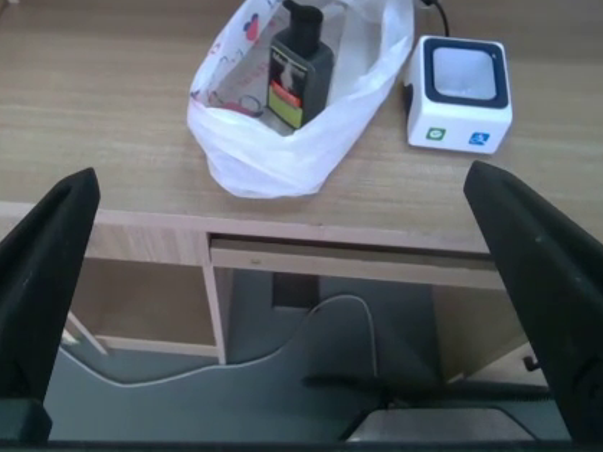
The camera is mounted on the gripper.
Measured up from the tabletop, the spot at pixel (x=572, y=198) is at 0 inches.
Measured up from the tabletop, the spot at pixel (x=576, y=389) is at 12 inches.
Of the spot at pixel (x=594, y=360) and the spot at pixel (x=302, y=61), the spot at pixel (x=302, y=61) is lower.
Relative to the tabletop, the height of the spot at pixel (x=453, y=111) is 2 inches.
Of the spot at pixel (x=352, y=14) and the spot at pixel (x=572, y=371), the spot at pixel (x=572, y=371) is higher.
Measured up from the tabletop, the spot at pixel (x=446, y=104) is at 2 inches.
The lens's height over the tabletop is 16 inches.
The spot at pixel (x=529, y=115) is 0 inches above the tabletop.
